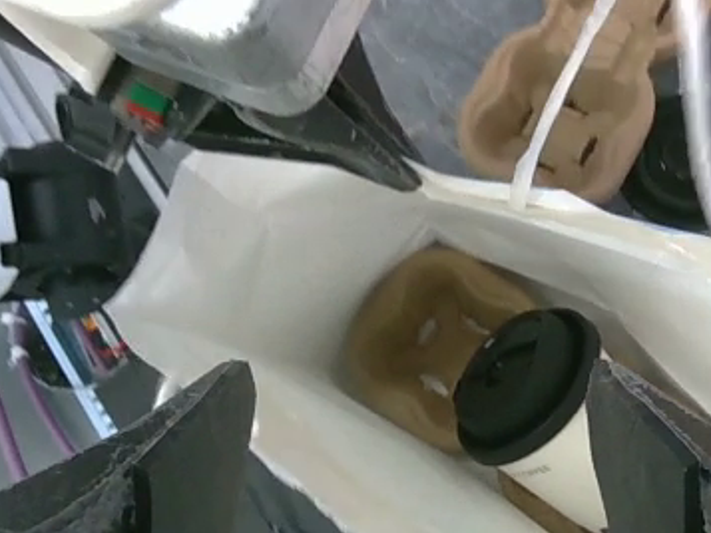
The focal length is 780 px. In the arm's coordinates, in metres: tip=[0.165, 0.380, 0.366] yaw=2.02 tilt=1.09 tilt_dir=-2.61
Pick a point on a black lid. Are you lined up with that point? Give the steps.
Black lid: at (524, 384)
Where the gripper would land if it went straight down: (505, 419)
Offset right in the picture ≈ 0.009 m
Offset up in the picture ≈ 0.017 m
Picture right, in the arm's axes = (cos(yaw), sin(yaw)) = (cos(2.02), sin(2.02)) = (-0.434, 0.901)
Picture up, in the arm's axes = (-sin(yaw), cos(yaw)) = (-0.901, -0.434)
Move = offset right × picture right + offset up × picture up = 0.009 × (-0.434, 0.901) + 0.017 × (-0.901, -0.434) = (-0.019, 0.001) m
Goal = tip + move = (0.165, 0.380) + (-0.019, 0.001) = (0.146, 0.381) m
Distance to move = √((-0.019)² + 0.001²) = 0.019 m
Lined up (within 0.02 m)? 0.019 < 0.02, so yes
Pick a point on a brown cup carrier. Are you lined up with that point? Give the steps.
Brown cup carrier: at (590, 150)
Where the gripper would land if it went straight down: (505, 419)
Offset right in the picture ≈ 0.052 m
Offset up in the picture ≈ 0.173 m
Picture right, in the arm's axes = (cos(yaw), sin(yaw)) = (cos(2.02), sin(2.02)) = (-0.434, 0.901)
Picture up, in the arm's axes = (-sin(yaw), cos(yaw)) = (-0.901, -0.434)
Move = offset right × picture right + offset up × picture up = 0.052 × (-0.434, 0.901) + 0.173 × (-0.901, -0.434) = (-0.178, -0.028) m
Goal = tip + move = (0.165, 0.380) + (-0.178, -0.028) = (-0.013, 0.352) m
Distance to move = √((-0.178)² + (-0.028)²) = 0.180 m
Lined up (within 0.02 m)? 0.180 ≥ 0.02, so no
